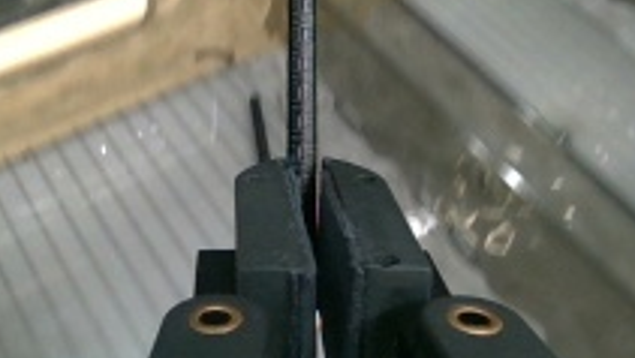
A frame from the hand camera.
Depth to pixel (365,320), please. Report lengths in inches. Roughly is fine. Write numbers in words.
three inches

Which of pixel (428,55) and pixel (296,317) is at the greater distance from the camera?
pixel (428,55)

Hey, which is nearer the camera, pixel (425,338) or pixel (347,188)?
pixel (425,338)

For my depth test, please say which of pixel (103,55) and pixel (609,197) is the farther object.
pixel (103,55)

